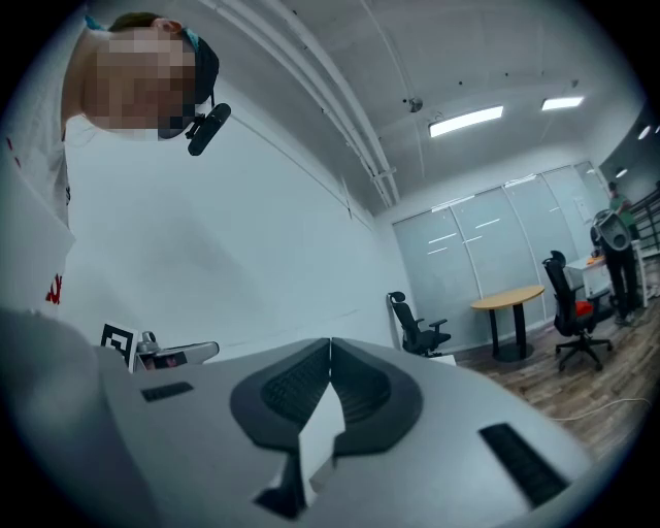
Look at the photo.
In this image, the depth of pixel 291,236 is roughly 79 cm.
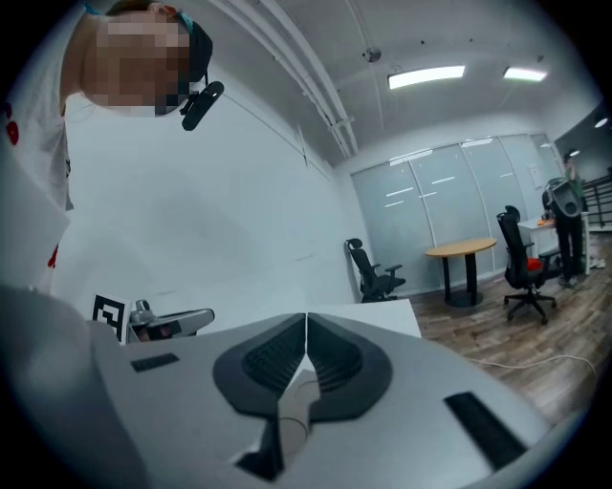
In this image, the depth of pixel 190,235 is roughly 41 cm.
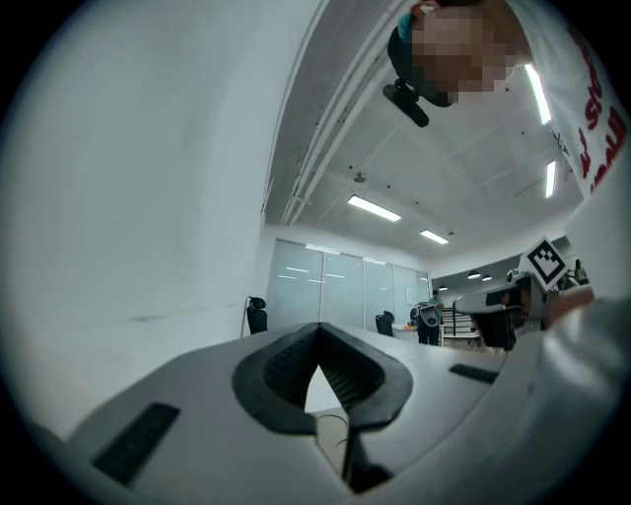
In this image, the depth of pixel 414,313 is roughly 259 cm.
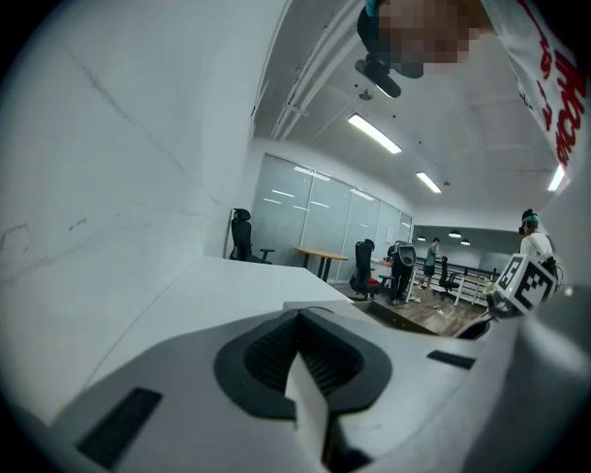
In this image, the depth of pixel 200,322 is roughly 23 cm.
